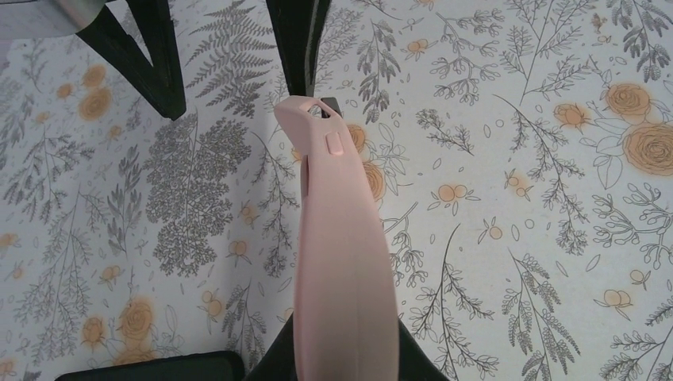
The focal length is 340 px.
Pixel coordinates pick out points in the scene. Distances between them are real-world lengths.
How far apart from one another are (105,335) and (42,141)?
23.1 cm

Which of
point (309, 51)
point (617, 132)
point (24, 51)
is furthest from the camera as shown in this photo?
point (24, 51)

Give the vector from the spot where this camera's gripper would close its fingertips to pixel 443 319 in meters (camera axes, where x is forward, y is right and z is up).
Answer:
(0.126, 0.066, -0.049)

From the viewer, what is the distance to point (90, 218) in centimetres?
31.2

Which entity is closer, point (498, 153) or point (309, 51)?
point (309, 51)

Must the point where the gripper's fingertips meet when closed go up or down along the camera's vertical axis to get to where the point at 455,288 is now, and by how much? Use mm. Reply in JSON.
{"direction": "down", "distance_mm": 31}

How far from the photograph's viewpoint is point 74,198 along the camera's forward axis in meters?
0.32

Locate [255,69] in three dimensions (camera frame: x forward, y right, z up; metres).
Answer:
(0.331, -0.079, 0.116)

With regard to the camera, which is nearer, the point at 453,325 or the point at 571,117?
the point at 453,325

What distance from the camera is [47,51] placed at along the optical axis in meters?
0.42

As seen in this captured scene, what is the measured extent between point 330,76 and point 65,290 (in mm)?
295

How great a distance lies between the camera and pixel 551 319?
20.8cm

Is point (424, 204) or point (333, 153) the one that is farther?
point (424, 204)

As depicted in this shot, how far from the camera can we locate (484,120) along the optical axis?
0.26 m

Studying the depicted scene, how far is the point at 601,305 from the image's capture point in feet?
0.67

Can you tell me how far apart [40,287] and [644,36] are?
0.53 m

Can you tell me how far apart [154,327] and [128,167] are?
0.15 metres

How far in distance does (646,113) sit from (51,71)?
1.914ft

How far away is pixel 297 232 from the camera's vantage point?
26.3 cm

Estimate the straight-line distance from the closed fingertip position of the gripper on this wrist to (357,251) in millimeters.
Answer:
36

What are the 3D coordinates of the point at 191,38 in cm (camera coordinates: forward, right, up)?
(36.7, -15.8, 16.3)

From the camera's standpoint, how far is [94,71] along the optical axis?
1.260ft

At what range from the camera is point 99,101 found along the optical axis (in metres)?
0.36

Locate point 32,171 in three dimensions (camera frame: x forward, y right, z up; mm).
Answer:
(350, -315, 19)

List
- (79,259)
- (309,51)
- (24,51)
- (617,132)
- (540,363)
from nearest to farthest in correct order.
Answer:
(309,51)
(540,363)
(617,132)
(79,259)
(24,51)

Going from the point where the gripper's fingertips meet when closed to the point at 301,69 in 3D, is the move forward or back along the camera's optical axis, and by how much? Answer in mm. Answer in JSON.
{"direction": "forward", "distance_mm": 57}

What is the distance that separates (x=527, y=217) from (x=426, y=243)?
0.228 ft
